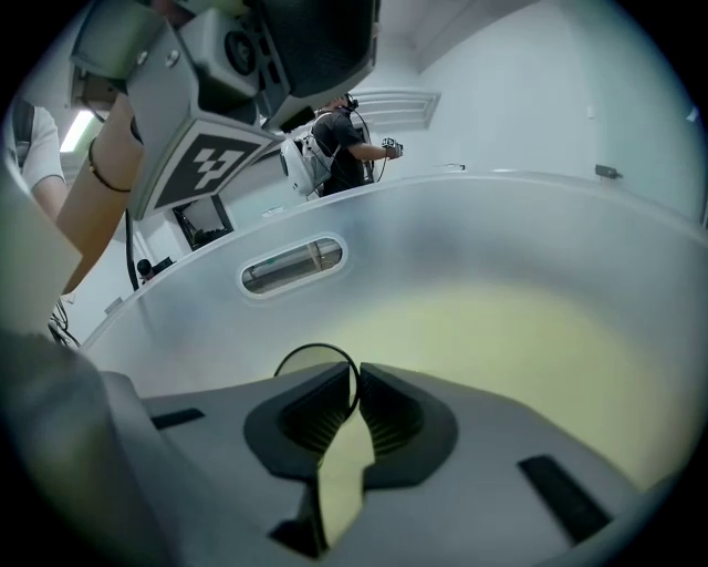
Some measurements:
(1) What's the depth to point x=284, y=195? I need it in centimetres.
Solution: 200 cm
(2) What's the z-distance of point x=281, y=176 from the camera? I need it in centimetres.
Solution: 188 cm
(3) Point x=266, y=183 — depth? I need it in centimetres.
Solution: 188 cm
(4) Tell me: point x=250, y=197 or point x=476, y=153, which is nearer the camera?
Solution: point x=476, y=153
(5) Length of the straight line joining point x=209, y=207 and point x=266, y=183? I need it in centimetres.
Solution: 98 cm
